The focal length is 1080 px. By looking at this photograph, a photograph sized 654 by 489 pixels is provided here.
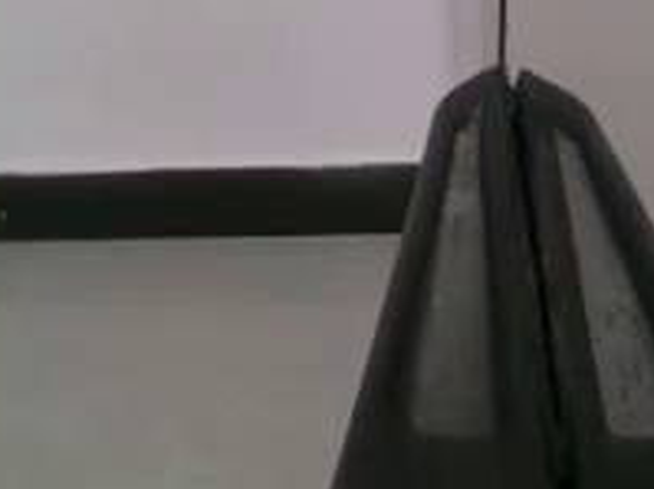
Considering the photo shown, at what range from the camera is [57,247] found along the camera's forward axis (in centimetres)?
101.7

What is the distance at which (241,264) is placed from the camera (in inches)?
38.80

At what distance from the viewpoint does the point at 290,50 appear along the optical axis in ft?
2.961

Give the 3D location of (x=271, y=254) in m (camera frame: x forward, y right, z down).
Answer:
(0.991, -0.050, 0.007)

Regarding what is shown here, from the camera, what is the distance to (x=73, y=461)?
0.873 m

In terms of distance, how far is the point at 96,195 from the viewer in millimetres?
992

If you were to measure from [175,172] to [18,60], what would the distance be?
0.540 feet

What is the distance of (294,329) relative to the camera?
3.072 feet

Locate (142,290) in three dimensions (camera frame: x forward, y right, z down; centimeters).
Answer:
(97.5, -16.1, 3.8)

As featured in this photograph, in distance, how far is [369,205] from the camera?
0.990m

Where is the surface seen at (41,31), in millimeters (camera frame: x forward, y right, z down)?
(900, -236, -179)

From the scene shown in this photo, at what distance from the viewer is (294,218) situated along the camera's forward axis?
1001mm

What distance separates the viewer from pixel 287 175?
3.190 ft

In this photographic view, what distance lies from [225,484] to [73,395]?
0.509 ft
